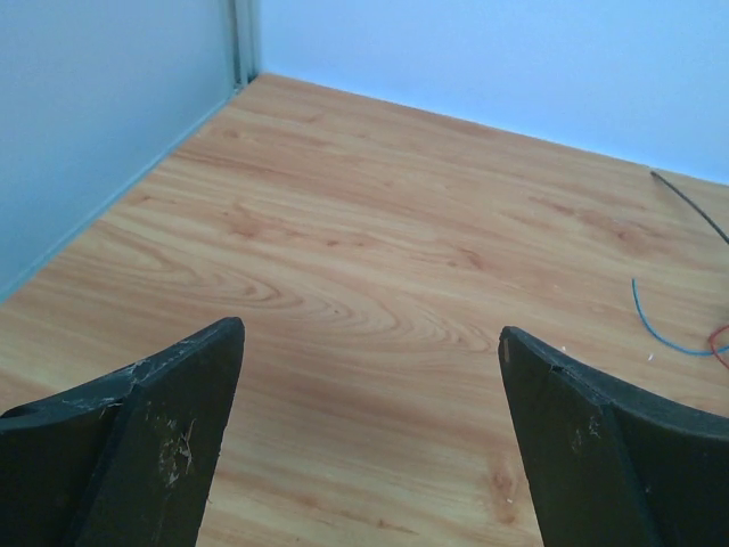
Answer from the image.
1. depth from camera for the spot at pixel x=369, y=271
roughly 338 mm
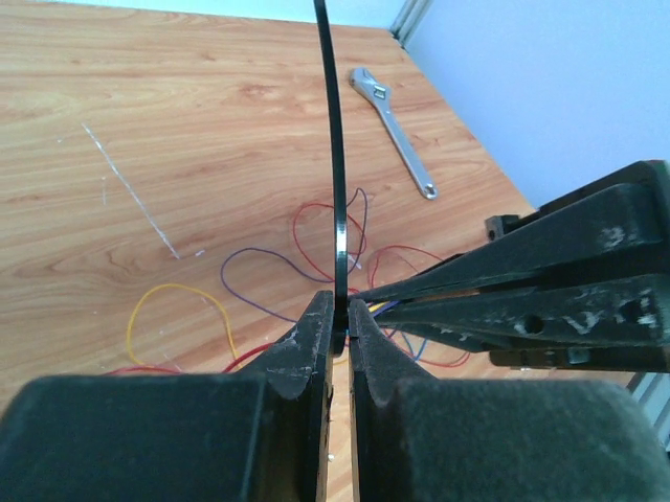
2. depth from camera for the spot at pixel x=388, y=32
roughly 772 mm
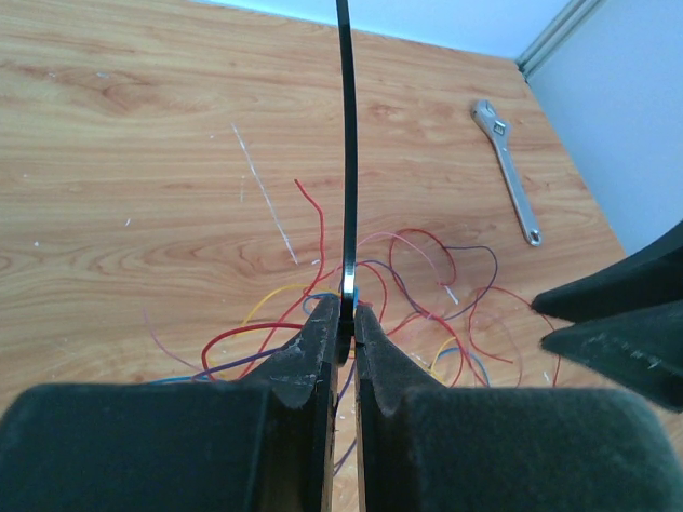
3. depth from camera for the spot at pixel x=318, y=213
roughly 433 mm
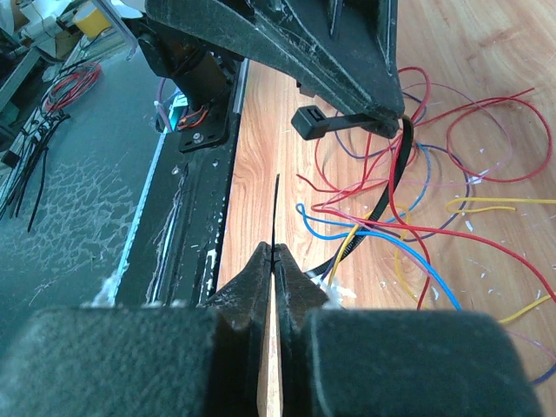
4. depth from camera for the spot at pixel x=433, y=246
roughly 248 mm
